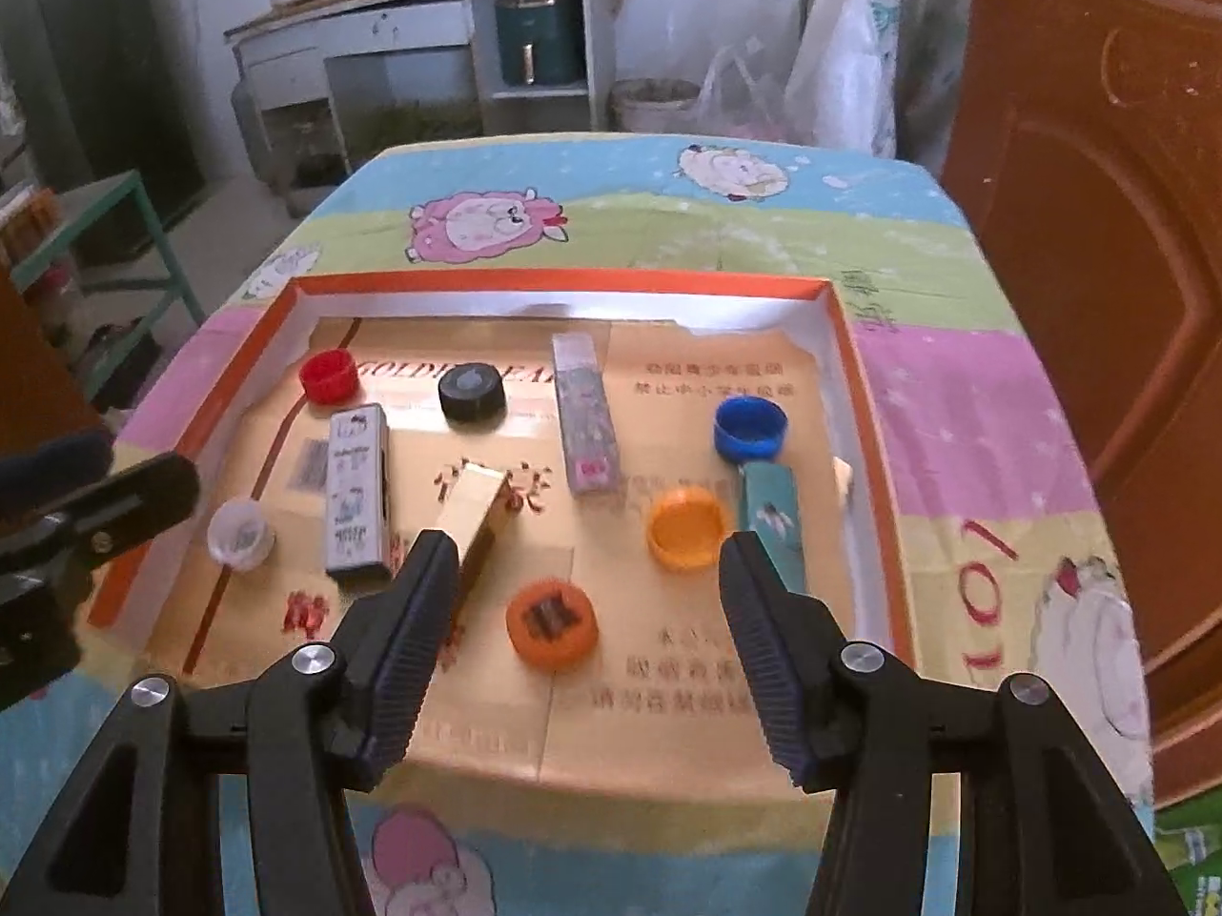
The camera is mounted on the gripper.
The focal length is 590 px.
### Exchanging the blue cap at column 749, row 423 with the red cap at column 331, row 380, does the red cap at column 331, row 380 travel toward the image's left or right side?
Right

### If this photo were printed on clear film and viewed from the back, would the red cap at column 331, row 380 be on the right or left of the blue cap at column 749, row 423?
Right

